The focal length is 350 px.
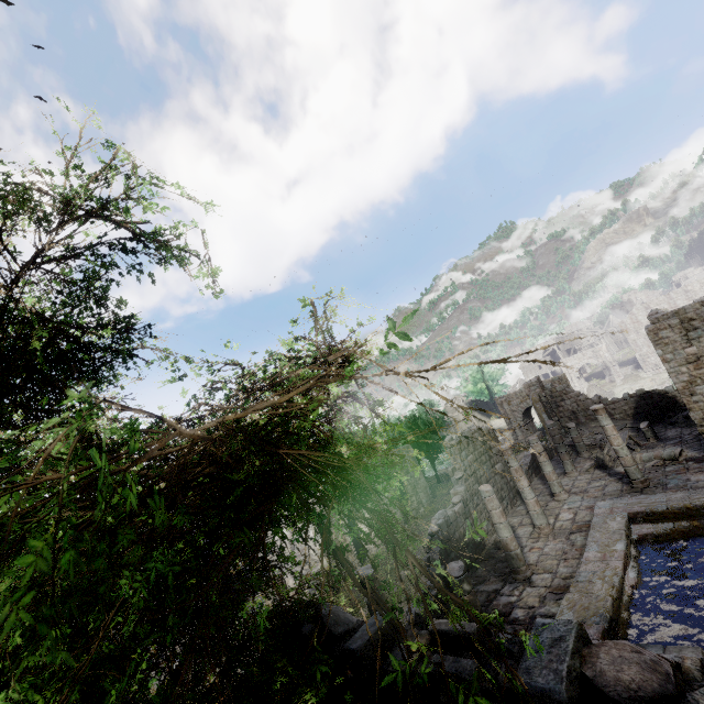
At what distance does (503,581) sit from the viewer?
1334 cm

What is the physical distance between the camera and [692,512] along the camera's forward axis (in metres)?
12.6

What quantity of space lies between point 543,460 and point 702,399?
7.35 m

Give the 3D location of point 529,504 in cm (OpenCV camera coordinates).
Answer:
(798, 684, 1581)

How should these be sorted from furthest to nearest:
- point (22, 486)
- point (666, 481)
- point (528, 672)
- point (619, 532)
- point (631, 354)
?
point (631, 354) > point (666, 481) > point (619, 532) > point (528, 672) > point (22, 486)

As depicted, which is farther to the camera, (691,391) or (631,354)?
(631,354)

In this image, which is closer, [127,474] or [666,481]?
[127,474]

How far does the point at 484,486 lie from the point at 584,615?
479cm

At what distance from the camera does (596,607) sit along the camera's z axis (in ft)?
32.0

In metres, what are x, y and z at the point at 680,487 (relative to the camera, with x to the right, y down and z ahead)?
(13.73, 5.68, 14.72)

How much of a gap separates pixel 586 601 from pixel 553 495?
914cm

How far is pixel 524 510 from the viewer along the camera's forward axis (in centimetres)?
1852

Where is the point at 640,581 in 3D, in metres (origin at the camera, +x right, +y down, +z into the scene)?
(9.09, 7.22, 11.08)

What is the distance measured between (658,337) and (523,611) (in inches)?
554

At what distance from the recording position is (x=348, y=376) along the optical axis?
4.34 feet

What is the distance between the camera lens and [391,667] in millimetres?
4277

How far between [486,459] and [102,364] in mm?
20046

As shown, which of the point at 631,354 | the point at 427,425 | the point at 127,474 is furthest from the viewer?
the point at 631,354

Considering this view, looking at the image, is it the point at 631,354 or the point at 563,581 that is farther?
the point at 631,354

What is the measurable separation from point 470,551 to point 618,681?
567 inches

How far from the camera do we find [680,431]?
2102 cm

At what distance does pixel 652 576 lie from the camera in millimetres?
11031

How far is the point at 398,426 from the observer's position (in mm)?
1039
